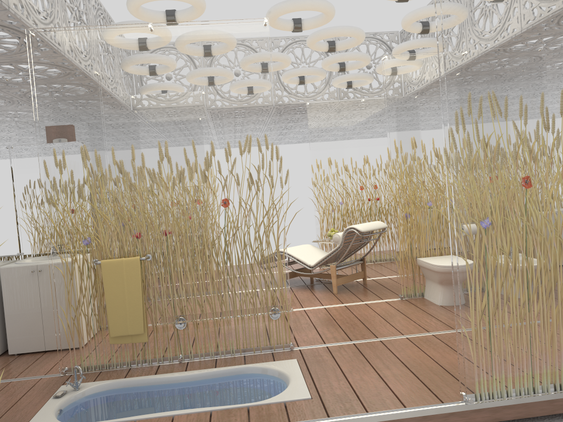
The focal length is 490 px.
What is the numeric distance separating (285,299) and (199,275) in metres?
0.70

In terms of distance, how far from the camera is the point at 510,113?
8.75 feet

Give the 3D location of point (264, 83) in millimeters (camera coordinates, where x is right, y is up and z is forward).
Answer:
(-134, 988, 3770)

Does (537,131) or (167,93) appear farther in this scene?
(167,93)

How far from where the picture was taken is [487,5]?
263 centimetres

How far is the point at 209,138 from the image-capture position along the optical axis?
3.74 m

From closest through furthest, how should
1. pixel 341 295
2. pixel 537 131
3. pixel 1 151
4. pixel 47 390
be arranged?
pixel 537 131 → pixel 47 390 → pixel 1 151 → pixel 341 295

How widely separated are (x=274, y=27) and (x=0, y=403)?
164 inches

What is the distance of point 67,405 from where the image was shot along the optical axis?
10.7 ft

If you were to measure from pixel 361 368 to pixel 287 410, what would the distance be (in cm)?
76

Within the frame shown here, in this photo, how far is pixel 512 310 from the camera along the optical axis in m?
2.71

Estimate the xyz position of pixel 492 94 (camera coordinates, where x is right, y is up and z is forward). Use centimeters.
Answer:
(115, 63, 265)

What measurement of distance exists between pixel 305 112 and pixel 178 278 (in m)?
6.76

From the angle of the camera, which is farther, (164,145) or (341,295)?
(341,295)

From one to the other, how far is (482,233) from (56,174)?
2974 millimetres

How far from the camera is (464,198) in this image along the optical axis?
8.72ft

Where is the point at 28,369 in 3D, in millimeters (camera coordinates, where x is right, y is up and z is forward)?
(-2036, -1275, 3920)

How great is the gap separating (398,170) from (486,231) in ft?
8.43

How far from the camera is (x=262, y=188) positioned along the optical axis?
3.80m

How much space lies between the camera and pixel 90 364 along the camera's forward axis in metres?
3.71

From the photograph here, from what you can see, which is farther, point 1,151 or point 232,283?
point 1,151

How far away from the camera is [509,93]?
8.73 ft

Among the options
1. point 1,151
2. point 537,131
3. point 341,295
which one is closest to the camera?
point 537,131
